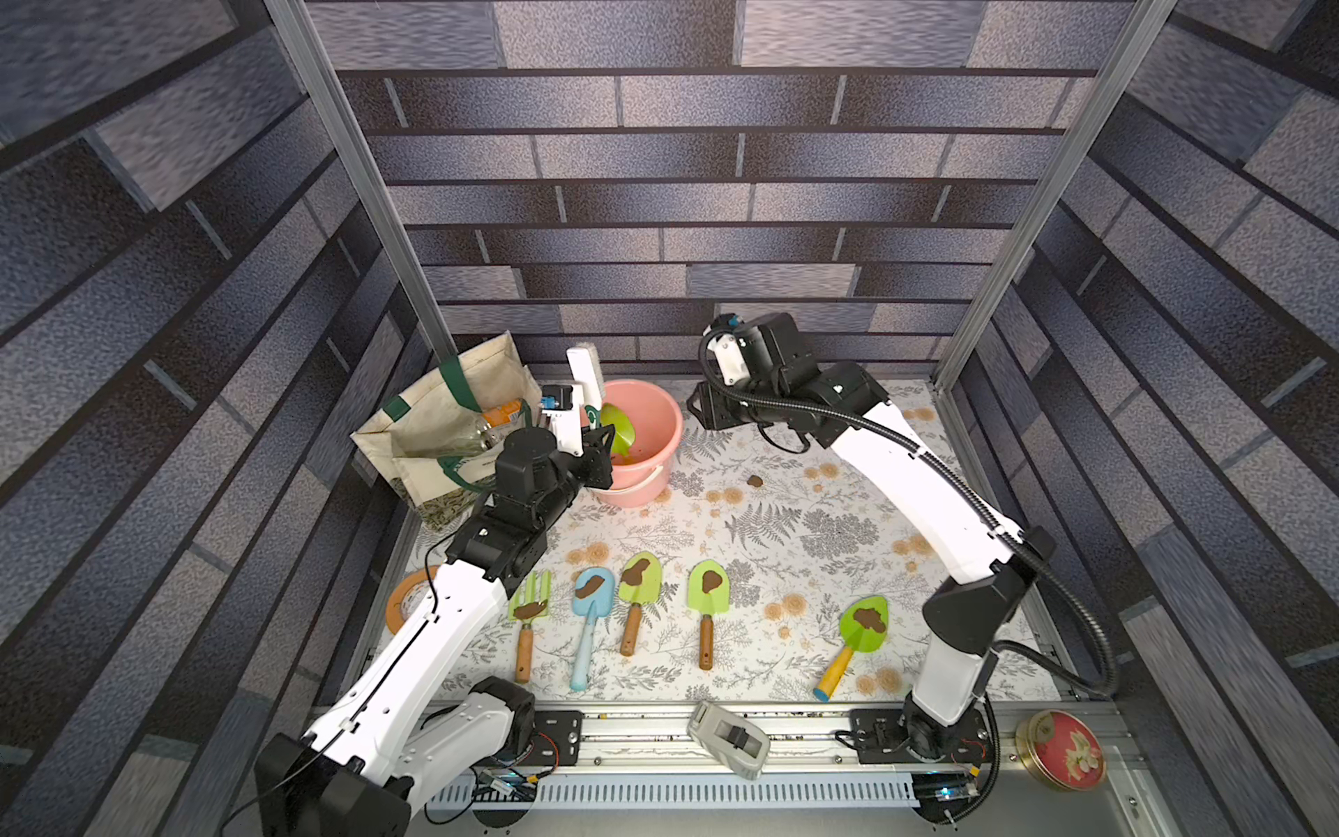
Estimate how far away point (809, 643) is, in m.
0.848
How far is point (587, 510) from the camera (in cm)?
100.8
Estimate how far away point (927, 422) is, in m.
1.157
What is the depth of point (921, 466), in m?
0.481
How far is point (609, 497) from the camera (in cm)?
99.8
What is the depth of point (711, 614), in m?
0.873
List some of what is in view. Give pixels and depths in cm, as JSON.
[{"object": "green trowel brown handle", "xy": [640, 580], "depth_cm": 91.1}, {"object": "blue trowel with soil", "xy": [593, 591], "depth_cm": 89.4}, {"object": "green shovel brown handle", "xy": [708, 584], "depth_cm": 90.9}]
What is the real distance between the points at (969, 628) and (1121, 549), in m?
0.491
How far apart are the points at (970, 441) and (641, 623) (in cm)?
86.5
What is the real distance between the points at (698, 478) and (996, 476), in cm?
62.6
